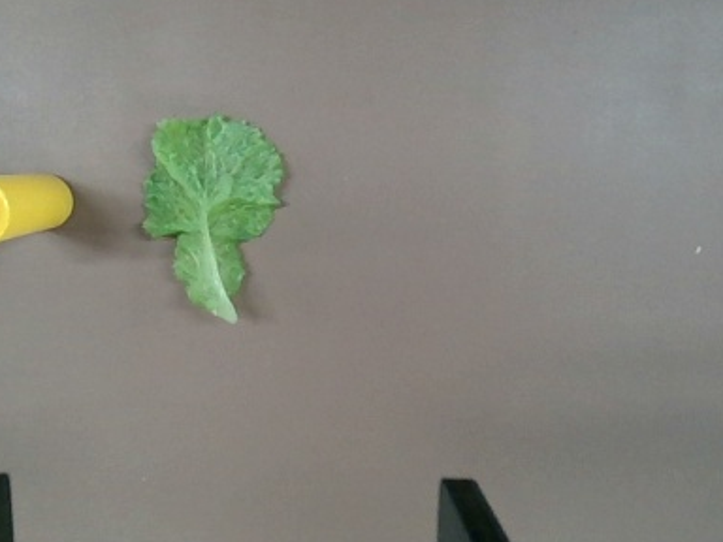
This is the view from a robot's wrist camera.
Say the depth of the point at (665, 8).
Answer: approximately 60.5 cm
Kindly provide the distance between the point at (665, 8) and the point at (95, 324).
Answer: approximately 54.2 cm
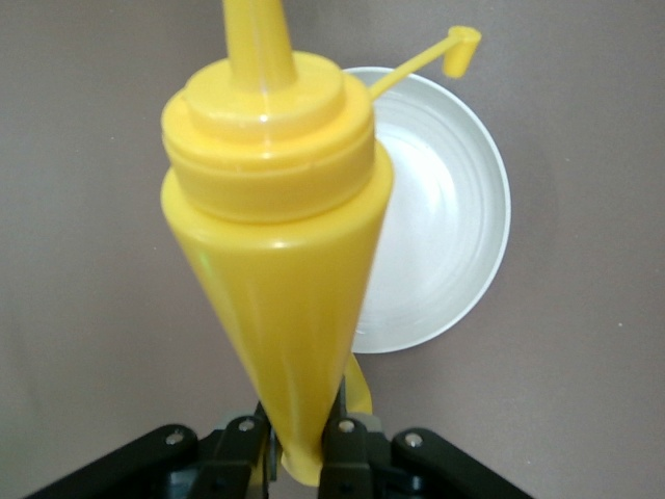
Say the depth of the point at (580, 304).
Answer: approximately 28.3 cm
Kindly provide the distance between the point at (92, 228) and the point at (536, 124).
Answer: approximately 36.8 cm
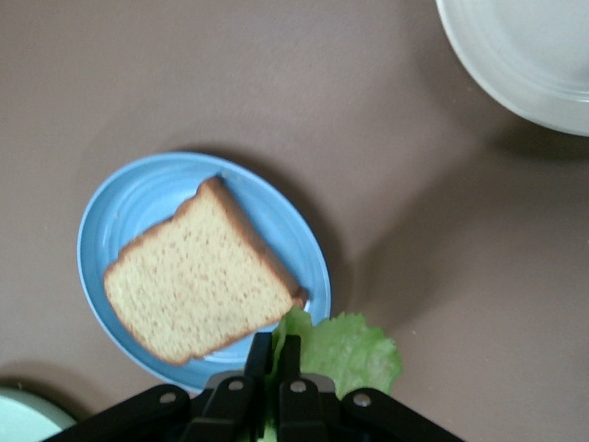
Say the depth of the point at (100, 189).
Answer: approximately 27.4 cm
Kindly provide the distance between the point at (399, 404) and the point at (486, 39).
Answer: approximately 19.1 cm
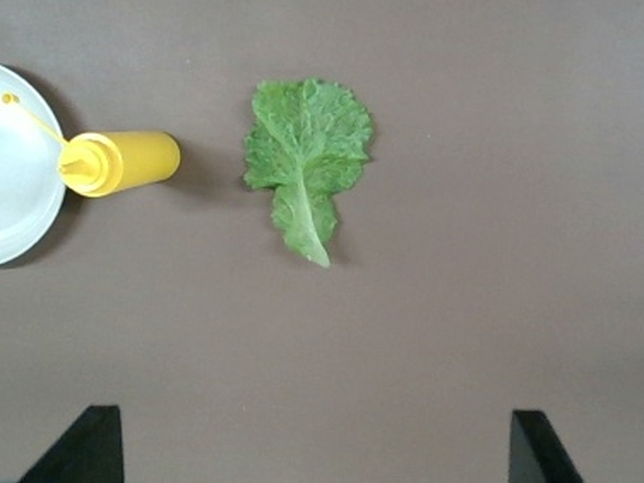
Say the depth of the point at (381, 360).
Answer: approximately 63.9 cm
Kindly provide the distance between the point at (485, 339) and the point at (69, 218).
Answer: approximately 41.4 cm
